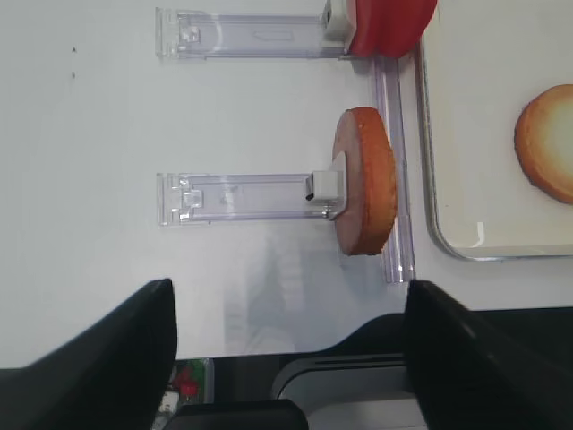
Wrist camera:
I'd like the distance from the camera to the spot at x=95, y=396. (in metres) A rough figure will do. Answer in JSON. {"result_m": 0.07}
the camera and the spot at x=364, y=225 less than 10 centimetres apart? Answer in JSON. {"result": false}
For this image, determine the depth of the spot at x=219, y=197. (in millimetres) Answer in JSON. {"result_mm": 326}
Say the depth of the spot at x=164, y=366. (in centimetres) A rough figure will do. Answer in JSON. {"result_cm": 11}
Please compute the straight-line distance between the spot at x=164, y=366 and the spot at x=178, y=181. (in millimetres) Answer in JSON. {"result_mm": 228}
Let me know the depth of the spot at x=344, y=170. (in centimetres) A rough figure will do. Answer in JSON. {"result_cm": 28}
